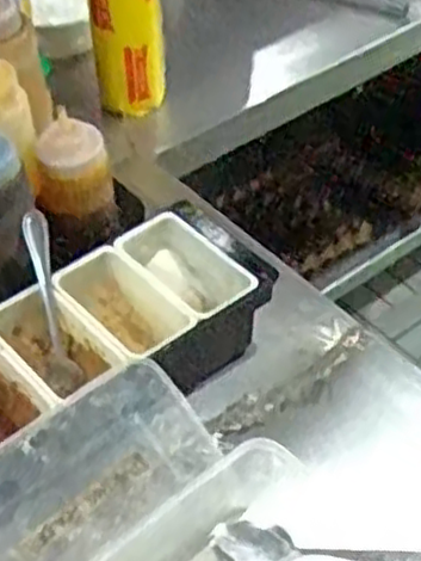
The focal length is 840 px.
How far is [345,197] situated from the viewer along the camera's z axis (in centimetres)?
175.6

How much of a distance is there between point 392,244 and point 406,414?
1059 mm

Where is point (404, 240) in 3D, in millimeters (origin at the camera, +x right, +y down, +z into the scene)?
(417, -82, 1838)

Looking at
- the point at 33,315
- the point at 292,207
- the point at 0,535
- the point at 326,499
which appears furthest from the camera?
the point at 292,207

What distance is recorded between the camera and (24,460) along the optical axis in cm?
66.5

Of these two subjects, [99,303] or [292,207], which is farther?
[292,207]

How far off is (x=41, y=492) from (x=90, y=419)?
0.072m

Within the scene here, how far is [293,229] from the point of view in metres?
1.764

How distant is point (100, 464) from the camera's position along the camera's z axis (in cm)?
70.1

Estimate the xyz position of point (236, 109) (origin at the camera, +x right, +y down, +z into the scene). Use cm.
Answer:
(3.7, -23.8, 124.6)

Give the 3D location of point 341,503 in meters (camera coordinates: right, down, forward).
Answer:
(0.117, 0.198, 0.733)

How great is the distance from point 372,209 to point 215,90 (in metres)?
0.621

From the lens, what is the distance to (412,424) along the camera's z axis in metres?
0.791

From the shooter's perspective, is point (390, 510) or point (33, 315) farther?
point (33, 315)

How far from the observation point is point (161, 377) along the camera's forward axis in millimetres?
728

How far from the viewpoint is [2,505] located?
25.79 inches

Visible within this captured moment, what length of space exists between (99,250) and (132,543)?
0.303m

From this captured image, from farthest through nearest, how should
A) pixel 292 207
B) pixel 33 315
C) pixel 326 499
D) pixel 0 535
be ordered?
pixel 292 207, pixel 33 315, pixel 326 499, pixel 0 535

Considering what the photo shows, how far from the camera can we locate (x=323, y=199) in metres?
1.756

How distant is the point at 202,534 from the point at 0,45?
46.2cm

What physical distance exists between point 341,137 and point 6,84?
1.046m

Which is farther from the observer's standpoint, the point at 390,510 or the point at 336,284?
the point at 336,284

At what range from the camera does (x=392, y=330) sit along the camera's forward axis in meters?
1.902
